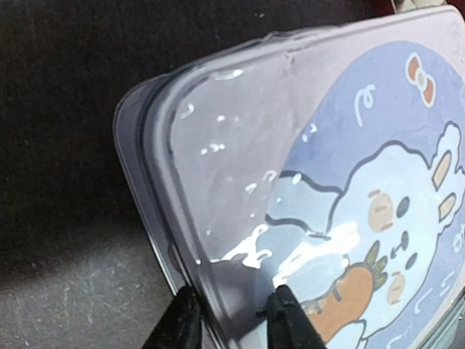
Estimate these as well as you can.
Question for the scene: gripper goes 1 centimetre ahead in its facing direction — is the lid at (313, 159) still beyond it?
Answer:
yes
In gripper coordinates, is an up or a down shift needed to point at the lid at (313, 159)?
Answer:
up
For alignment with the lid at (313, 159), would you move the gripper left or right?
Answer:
right
